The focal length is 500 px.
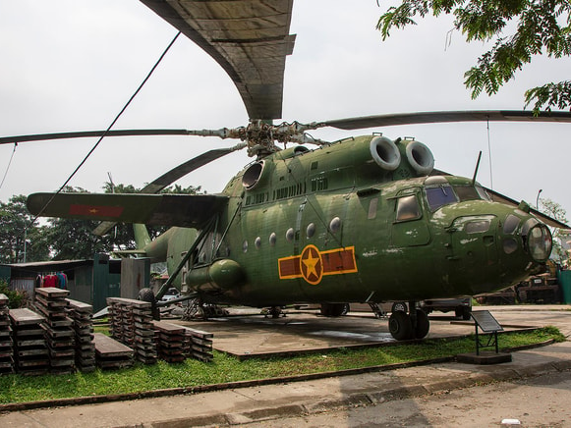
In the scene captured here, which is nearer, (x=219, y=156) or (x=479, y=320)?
(x=479, y=320)

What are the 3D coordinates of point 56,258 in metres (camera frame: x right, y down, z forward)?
(-25.42, 4.96, 55.96)

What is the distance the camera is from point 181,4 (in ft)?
13.8

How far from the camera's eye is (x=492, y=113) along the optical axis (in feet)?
32.9

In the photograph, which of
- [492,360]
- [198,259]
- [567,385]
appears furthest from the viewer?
[198,259]

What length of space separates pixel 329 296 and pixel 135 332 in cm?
487

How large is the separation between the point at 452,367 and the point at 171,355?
4947 mm

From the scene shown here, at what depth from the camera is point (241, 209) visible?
15.6m

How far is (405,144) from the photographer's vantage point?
12.2 meters

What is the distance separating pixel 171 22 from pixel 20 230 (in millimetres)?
81543

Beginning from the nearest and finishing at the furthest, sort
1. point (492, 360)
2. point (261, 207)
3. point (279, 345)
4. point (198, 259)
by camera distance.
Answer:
point (492, 360), point (279, 345), point (261, 207), point (198, 259)

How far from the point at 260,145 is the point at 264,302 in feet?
15.3

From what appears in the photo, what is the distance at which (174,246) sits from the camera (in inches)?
825

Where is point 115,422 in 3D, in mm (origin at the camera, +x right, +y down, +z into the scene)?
(-1870, 2298, 5536)

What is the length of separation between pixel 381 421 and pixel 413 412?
0.61 meters

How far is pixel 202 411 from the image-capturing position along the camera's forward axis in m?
6.02

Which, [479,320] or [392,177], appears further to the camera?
[392,177]

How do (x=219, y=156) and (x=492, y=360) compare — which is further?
(x=219, y=156)

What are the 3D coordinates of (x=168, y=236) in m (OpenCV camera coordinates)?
(-5.12, 0.97, 22.01)

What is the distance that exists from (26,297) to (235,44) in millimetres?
16661

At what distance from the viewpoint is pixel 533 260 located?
852cm

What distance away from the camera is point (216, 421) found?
18.8ft

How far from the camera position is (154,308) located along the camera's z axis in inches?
646
